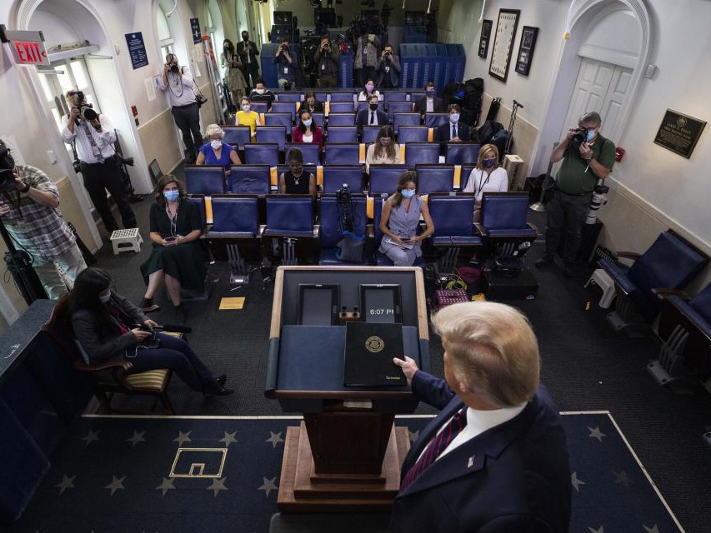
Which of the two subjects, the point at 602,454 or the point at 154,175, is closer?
the point at 602,454

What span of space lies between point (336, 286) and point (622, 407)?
303cm

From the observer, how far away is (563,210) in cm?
504

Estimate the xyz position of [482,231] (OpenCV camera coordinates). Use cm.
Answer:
(145, -41, 471)

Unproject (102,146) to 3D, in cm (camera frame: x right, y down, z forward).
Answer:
(-332, -158, 521)

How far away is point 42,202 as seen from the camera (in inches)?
133

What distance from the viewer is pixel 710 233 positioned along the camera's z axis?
378 cm

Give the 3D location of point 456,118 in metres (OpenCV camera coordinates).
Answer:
(1.74, -2.57, 7.08)

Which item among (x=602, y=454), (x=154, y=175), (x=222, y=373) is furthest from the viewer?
(x=154, y=175)

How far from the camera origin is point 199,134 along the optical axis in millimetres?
8186

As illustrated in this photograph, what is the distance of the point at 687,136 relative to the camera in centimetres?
404

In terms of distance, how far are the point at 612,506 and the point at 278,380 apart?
2.56 meters

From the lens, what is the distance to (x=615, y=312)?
173 inches

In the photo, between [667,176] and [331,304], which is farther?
[667,176]

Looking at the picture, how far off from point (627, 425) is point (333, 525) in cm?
251

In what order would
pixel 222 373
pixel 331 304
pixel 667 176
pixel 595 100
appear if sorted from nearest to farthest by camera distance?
1. pixel 331 304
2. pixel 222 373
3. pixel 667 176
4. pixel 595 100

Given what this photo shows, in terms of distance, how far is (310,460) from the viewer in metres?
2.42

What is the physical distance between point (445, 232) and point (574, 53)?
4073mm

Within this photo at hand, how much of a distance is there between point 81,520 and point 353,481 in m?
1.82

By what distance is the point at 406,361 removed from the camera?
1.54 metres

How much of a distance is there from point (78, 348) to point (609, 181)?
5.86 meters

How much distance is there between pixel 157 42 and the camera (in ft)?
25.2
